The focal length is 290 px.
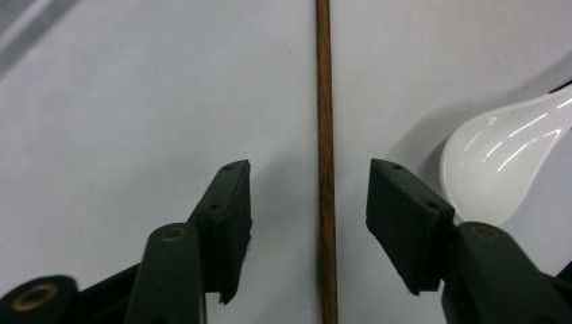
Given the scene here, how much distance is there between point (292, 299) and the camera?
0.132 meters

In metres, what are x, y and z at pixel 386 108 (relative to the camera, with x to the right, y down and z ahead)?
(0.045, -0.024, 0.132)

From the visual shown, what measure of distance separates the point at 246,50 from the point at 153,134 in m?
0.054

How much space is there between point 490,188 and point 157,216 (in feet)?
0.462

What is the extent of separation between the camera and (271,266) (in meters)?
0.131

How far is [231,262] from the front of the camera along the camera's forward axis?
70 mm

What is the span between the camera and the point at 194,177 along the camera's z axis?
0.128m

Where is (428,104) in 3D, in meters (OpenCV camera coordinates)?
(0.065, -0.026, 0.132)

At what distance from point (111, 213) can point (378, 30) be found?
143 millimetres

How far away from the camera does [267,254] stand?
0.429 ft

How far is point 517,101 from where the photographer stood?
0.441 feet

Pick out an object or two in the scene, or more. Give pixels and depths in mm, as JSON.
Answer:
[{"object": "white spoon", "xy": [499, 168], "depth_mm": 122}, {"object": "brown chopstick", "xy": [325, 135], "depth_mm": 130}]

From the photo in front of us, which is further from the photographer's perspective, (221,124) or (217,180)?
(221,124)

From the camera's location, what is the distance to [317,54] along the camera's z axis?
0.423ft

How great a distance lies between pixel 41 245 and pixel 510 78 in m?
0.222

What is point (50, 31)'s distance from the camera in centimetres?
12.3

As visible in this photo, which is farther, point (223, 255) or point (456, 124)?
point (456, 124)
